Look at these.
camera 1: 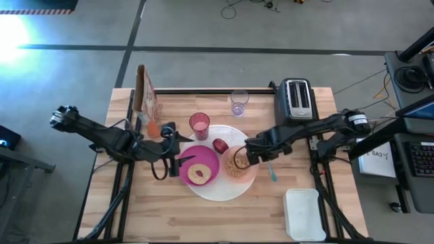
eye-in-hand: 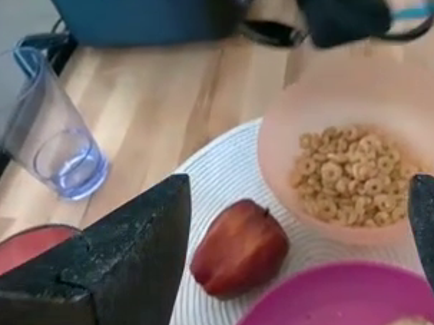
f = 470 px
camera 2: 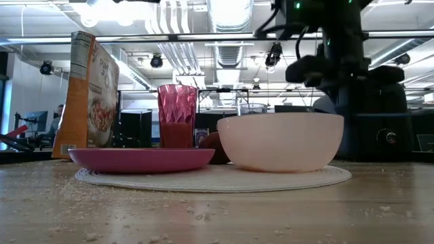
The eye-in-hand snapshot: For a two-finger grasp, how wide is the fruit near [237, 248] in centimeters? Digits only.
7.4
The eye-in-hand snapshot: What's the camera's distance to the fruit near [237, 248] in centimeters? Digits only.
33.7
